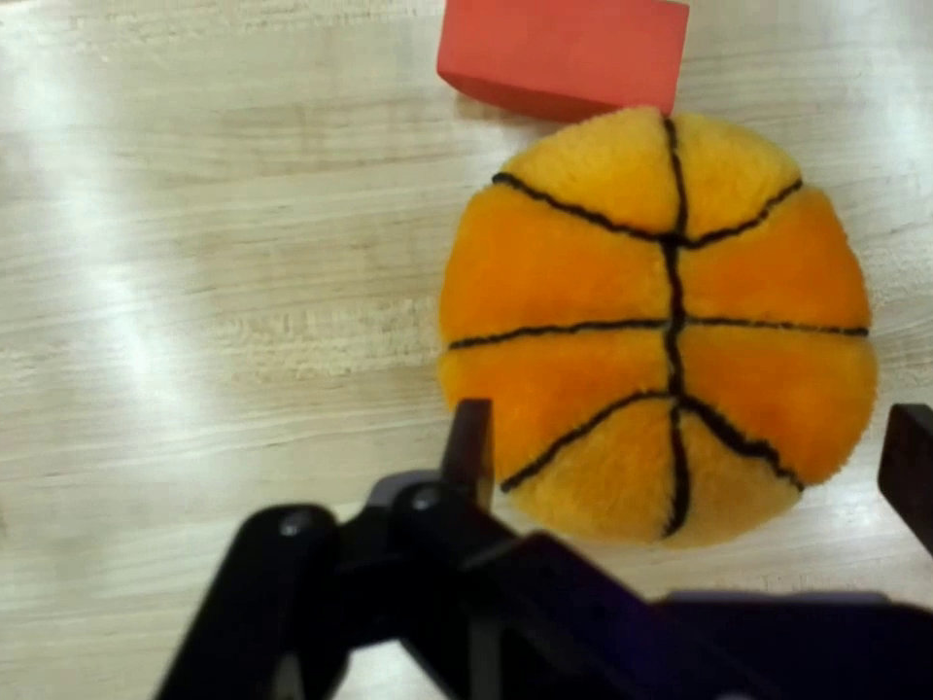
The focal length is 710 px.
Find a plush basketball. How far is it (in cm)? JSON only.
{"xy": [654, 302], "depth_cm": 18.1}
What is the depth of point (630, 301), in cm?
18.2
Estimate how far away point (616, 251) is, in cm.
18.3
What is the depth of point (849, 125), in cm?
28.3
